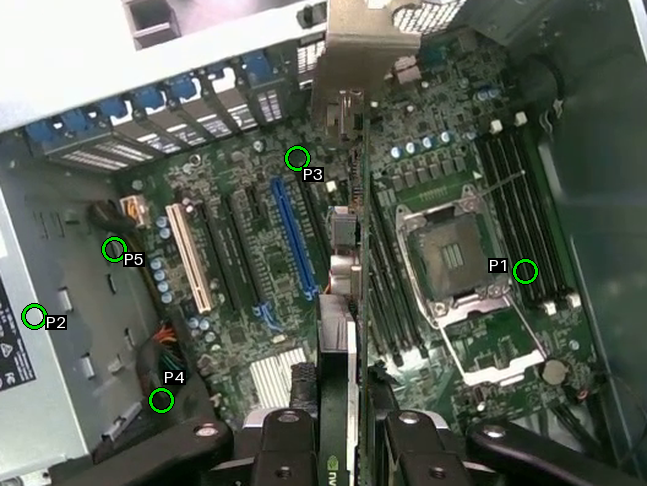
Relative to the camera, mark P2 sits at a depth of 23.5 cm.
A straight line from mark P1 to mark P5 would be 31.3 cm long.
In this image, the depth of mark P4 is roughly 30.8 cm.
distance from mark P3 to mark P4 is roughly 20.0 cm
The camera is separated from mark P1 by 38.6 cm.
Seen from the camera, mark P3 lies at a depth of 38.0 cm.
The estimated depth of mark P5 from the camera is 34.2 cm.
